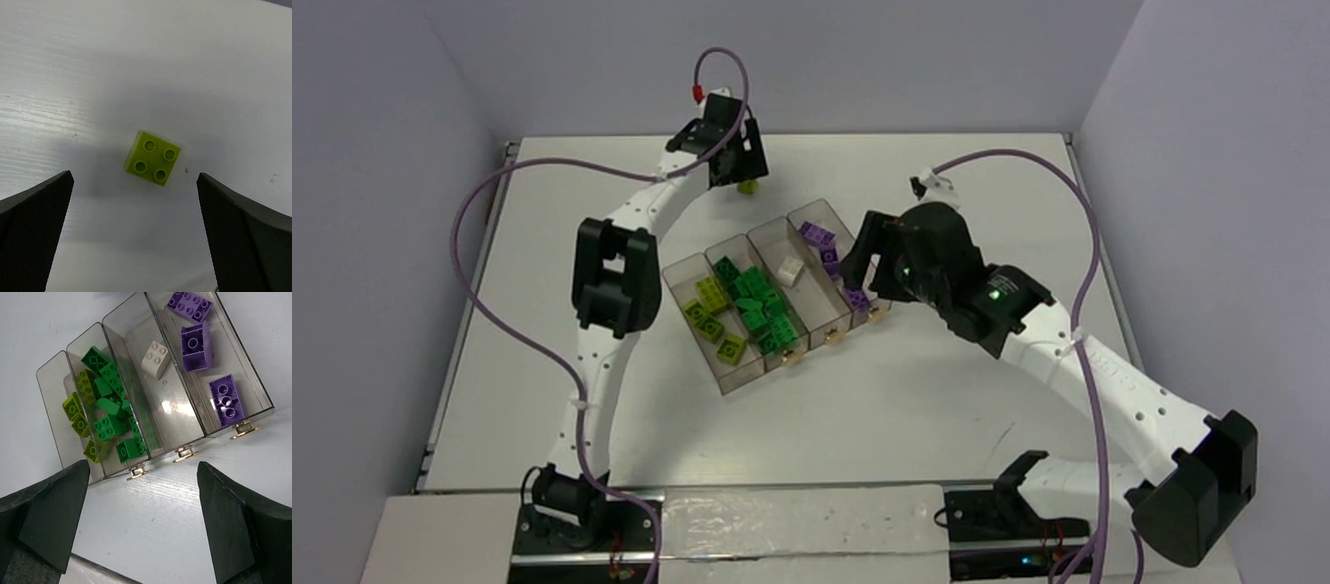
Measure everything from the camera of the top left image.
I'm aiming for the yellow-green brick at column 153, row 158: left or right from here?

right

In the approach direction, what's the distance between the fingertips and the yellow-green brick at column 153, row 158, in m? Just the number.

0.023

